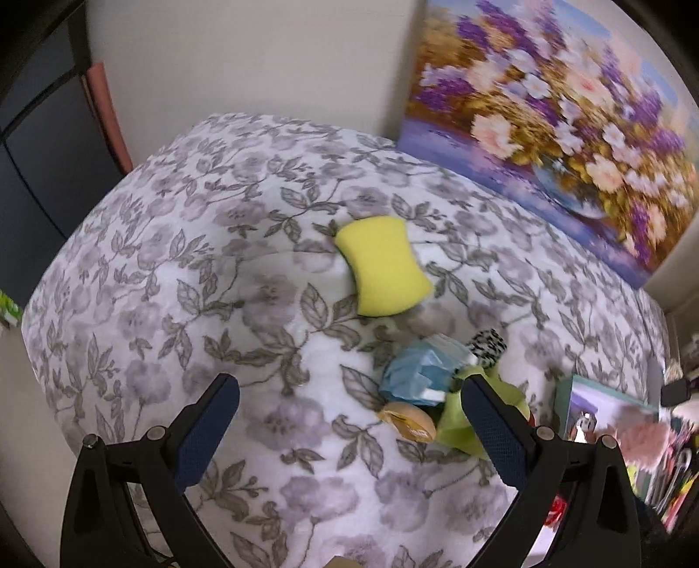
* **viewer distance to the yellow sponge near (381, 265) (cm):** 25.3
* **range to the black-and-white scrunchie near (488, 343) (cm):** 20.6
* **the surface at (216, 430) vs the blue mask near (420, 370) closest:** surface at (216, 430)
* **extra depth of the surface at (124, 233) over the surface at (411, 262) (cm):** 5.3
